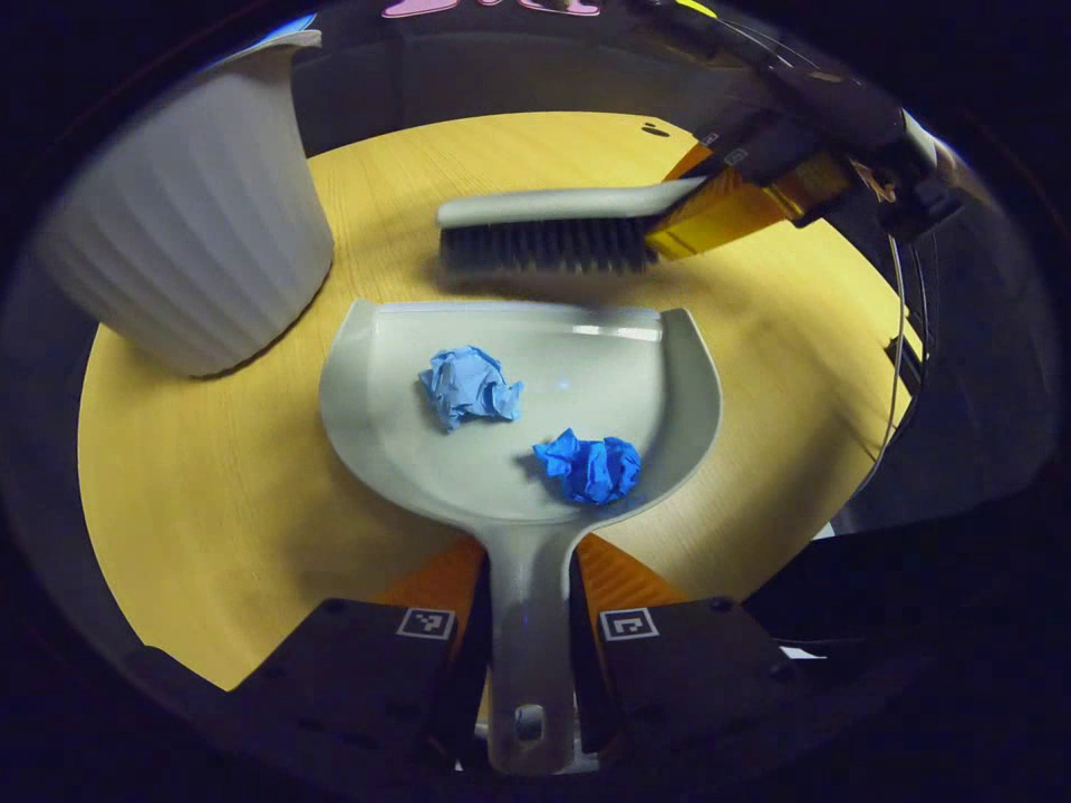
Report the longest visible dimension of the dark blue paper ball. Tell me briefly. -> close to 4.2 centimeters
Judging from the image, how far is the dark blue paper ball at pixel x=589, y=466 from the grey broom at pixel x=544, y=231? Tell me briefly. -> Straight line: 12.7 centimeters.
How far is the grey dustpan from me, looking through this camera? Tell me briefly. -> Looks like 17.4 centimeters.
